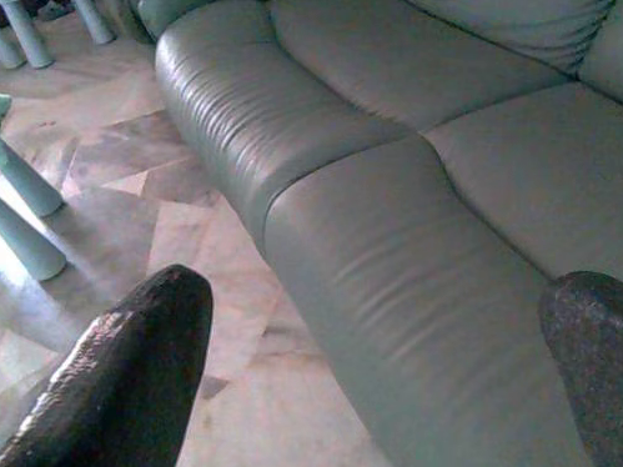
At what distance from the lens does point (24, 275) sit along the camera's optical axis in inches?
50.72

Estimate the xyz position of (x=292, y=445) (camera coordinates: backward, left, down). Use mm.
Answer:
(-854, 32, 361)

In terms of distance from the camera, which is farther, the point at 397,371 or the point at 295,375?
the point at 295,375

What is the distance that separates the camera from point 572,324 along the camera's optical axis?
0.287 ft

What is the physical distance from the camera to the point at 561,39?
2.611ft

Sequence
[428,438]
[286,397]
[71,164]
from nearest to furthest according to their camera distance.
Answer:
1. [428,438]
2. [286,397]
3. [71,164]

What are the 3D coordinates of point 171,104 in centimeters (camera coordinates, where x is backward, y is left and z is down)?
(-96.9, 26.0, -24.0)

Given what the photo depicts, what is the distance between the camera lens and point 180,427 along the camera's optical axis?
0.085 m

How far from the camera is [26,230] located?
3.905 feet

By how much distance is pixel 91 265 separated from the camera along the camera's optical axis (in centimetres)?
127.0

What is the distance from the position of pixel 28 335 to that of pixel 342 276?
912 millimetres

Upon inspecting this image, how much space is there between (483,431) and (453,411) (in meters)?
0.030

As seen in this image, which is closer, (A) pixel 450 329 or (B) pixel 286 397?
(A) pixel 450 329

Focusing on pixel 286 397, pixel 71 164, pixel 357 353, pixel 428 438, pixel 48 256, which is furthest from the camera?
pixel 71 164

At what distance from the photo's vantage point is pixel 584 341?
83 millimetres

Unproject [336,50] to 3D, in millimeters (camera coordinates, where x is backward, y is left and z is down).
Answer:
(-878, -43, -311)

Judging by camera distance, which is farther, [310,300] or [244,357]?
[244,357]

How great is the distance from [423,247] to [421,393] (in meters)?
0.159

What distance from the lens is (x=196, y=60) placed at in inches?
35.41

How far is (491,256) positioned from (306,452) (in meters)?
0.508

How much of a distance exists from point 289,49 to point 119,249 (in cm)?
68.2

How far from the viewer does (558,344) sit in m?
0.093

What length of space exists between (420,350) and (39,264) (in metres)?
1.069
